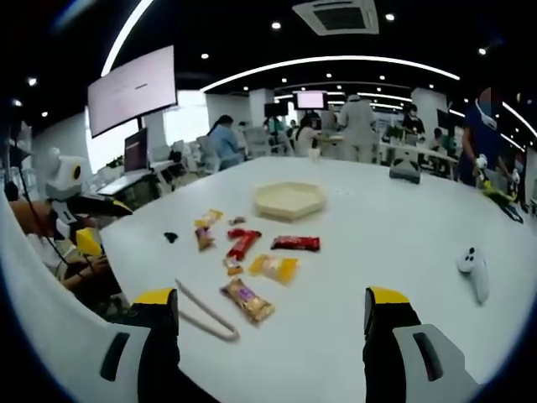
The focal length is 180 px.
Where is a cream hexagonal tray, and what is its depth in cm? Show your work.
Position in the image: (288, 201)
Edge pixels: (255, 201), (325, 201)
Size in pixels = 325 - 255 = 70 px
Real size: about 20.0 cm
Distance = focal length * real size / size in pixels = 180 * 20.0 / 70 = 51.4 cm
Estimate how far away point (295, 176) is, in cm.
78.0
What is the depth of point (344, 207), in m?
0.47
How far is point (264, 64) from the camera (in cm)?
326.3
